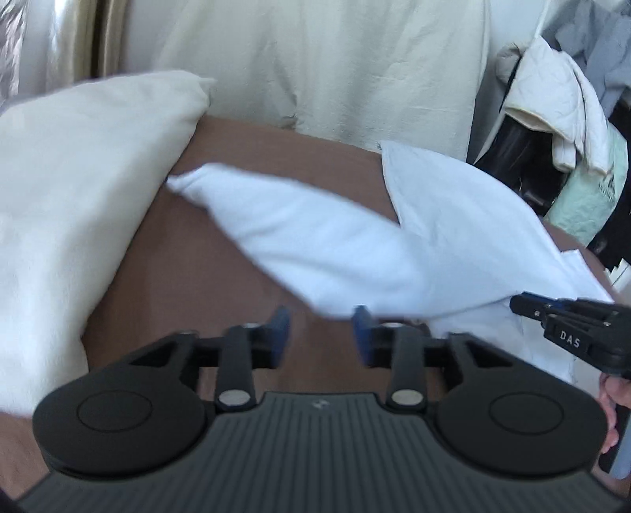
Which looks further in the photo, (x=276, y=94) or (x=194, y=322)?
(x=276, y=94)

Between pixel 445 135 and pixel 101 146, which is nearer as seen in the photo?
pixel 101 146

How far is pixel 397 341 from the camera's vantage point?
0.092 m

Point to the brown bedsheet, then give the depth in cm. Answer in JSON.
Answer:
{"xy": [221, 276], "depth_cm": 20.8}

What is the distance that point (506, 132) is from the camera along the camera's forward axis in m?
0.753

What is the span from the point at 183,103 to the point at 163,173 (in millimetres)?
134

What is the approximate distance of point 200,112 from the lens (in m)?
0.345

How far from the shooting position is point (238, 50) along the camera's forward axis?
1.678 feet

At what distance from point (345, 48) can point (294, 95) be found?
148 millimetres

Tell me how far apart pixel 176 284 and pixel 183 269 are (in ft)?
0.048

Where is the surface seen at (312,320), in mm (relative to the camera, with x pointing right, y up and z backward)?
(-5, -50, -208)

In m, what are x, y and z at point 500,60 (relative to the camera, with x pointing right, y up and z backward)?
(0.651, 0.684, -0.745)

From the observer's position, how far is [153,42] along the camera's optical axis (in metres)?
0.500

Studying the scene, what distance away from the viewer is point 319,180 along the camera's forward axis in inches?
14.02

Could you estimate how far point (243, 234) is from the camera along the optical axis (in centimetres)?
22.1

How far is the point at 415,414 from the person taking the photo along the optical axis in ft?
0.184

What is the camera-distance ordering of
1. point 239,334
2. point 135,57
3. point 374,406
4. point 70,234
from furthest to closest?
1. point 135,57
2. point 70,234
3. point 239,334
4. point 374,406

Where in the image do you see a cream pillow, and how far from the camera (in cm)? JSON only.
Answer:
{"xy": [75, 221], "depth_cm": 14.1}
